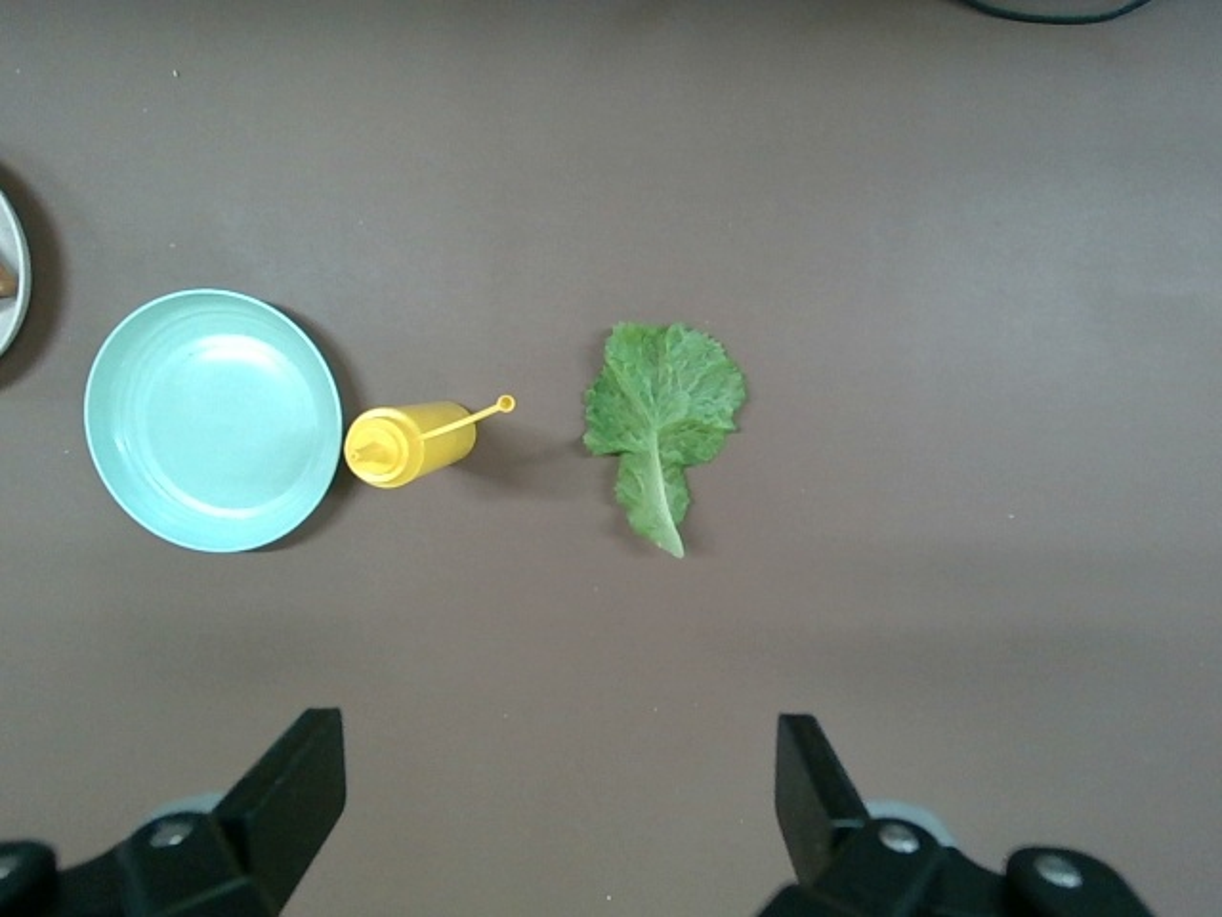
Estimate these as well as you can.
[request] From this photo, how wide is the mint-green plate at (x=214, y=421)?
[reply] 0.195 m or so.
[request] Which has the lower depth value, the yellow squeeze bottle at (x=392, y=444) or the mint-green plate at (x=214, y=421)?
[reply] The yellow squeeze bottle.
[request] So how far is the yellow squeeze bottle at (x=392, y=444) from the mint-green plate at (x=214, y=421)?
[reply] Roughly 0.240 m in a straight line.
